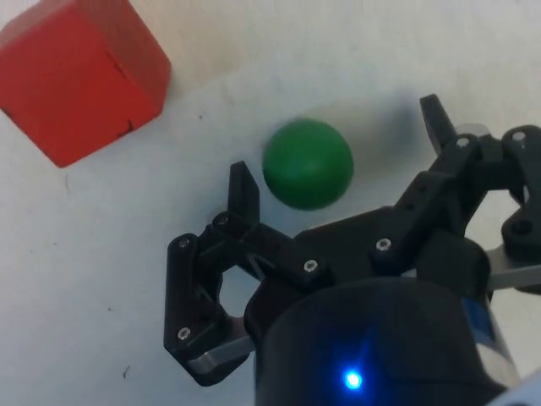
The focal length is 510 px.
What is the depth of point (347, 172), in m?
0.24
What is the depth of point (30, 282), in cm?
31.5
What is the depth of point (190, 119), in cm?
25.2
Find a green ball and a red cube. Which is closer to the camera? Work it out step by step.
Green ball: at (307, 158), depth ≈ 23.0 cm
Red cube: at (85, 71), depth ≈ 18.0 cm
Depths: 18.0 < 23.0
Closer to the camera: red cube
